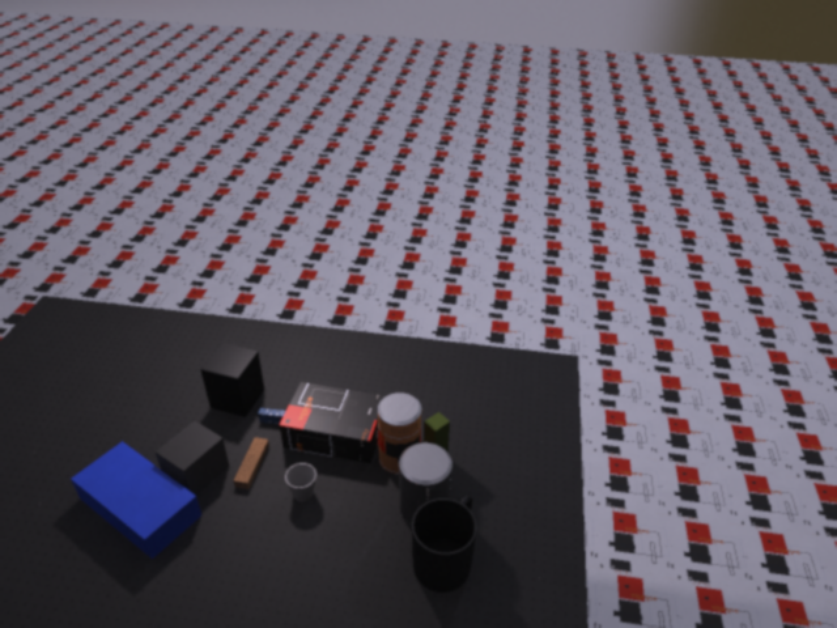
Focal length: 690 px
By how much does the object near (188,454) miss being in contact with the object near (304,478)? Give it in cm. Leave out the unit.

11.0

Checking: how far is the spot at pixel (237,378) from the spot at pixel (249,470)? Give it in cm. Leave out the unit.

14.9

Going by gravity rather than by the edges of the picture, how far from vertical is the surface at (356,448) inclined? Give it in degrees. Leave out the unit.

0

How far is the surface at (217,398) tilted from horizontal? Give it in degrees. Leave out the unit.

90

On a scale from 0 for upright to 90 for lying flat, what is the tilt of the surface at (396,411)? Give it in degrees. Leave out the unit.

90

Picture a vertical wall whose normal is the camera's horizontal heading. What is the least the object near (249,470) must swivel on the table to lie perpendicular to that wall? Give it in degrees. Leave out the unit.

10

